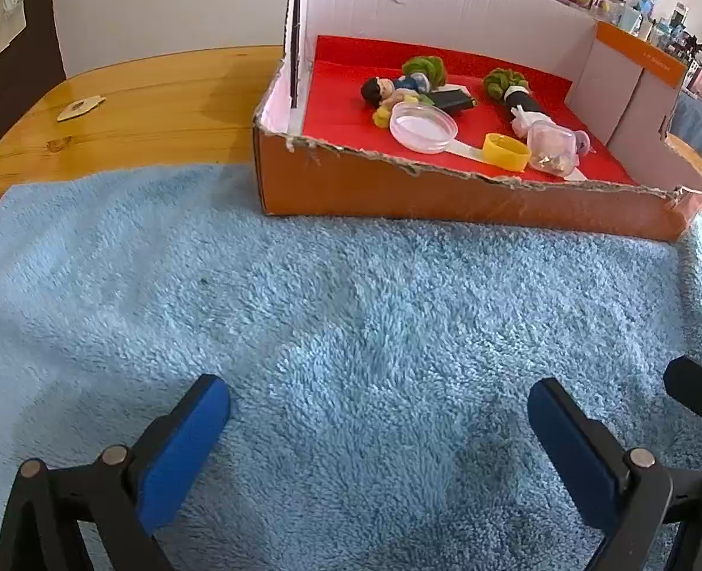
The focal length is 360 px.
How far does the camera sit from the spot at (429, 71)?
It's about 237mm away.
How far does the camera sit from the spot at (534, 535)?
It's about 86mm away.
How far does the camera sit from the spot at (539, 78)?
It's about 273mm away.
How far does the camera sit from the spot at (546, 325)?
It's about 135mm away.
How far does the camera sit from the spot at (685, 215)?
It's about 150mm away.
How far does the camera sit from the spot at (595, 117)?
It's about 251mm away.
